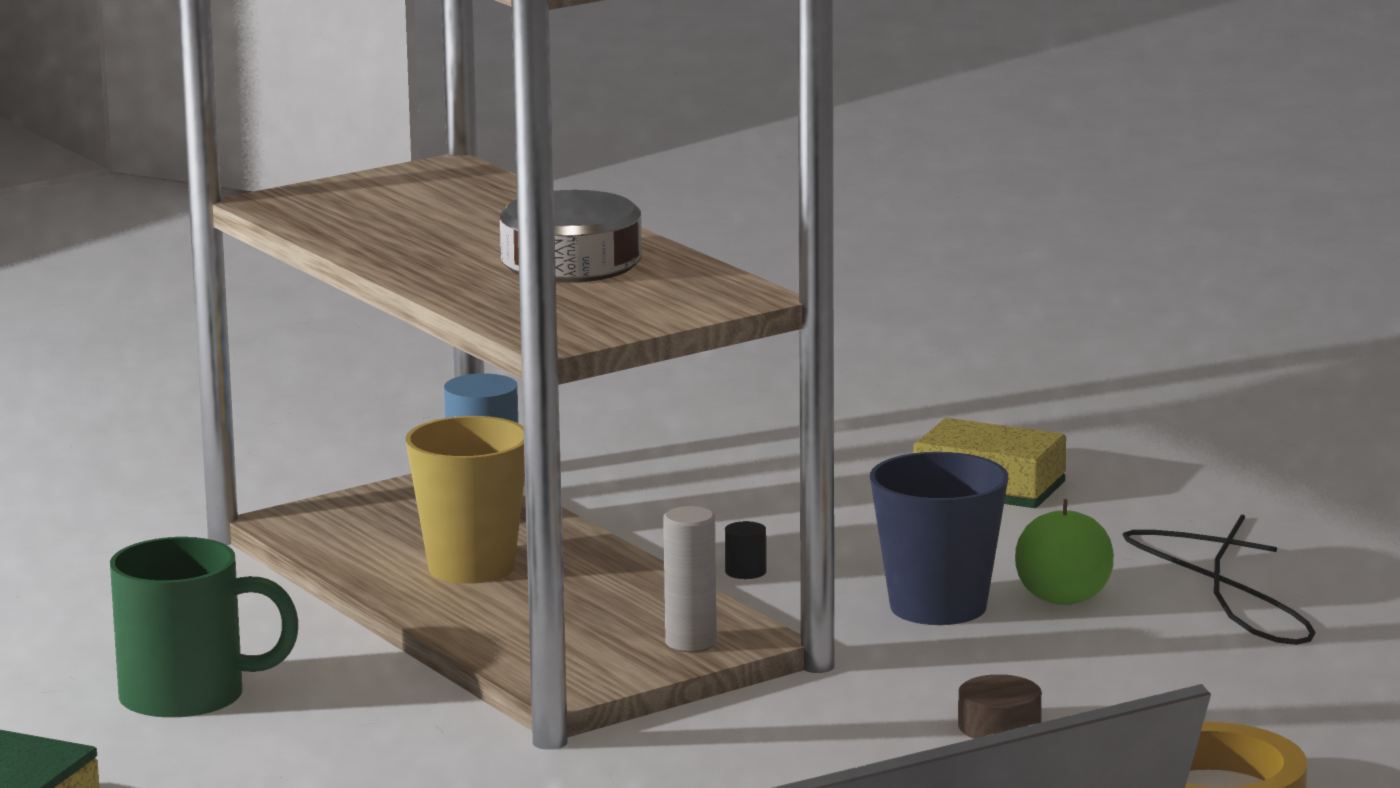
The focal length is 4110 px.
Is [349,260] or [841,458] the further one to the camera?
[841,458]

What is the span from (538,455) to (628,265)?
18.9cm

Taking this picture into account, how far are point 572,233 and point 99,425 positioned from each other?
0.604 metres

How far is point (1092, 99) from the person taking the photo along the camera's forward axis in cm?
370.3

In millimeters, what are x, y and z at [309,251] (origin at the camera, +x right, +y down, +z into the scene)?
(-239, -87, 2510)

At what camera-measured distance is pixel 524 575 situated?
101.79 inches

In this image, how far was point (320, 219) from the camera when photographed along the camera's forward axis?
8.444 ft

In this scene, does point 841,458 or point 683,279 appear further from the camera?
point 841,458

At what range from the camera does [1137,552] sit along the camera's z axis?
2.650 metres

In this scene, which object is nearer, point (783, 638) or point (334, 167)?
point (783, 638)

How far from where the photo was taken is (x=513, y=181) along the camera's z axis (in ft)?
8.689

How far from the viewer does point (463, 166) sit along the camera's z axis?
2683 millimetres

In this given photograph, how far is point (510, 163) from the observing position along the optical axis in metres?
3.530

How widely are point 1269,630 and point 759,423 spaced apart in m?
0.497

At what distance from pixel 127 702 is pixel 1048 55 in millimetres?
1648

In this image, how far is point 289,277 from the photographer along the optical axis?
10.599 feet

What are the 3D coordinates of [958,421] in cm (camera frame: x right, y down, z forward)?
(17.6, 1.9, 278.9)
